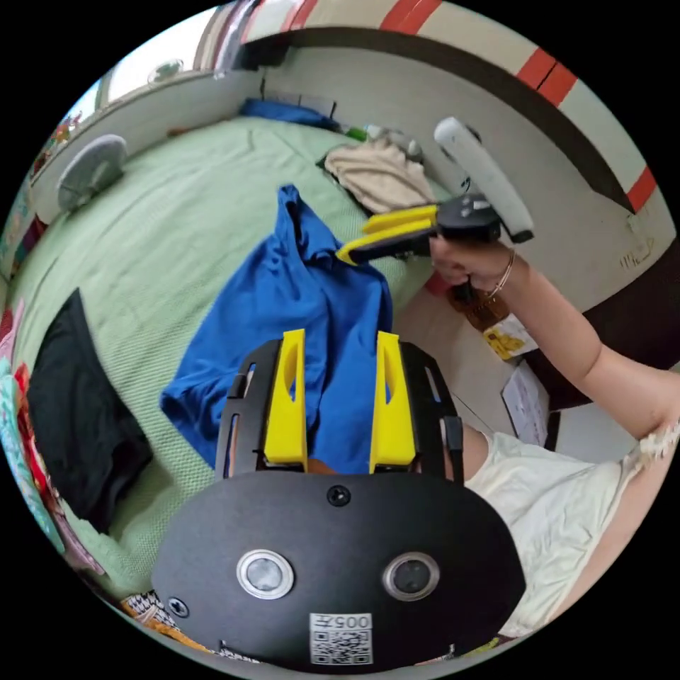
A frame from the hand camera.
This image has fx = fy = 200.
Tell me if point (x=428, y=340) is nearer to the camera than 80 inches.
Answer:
Yes.
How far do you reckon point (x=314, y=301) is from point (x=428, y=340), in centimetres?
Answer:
96.0
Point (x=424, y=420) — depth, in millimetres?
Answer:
74
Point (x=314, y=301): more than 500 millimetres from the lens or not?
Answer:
No.
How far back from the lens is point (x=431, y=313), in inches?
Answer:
46.5
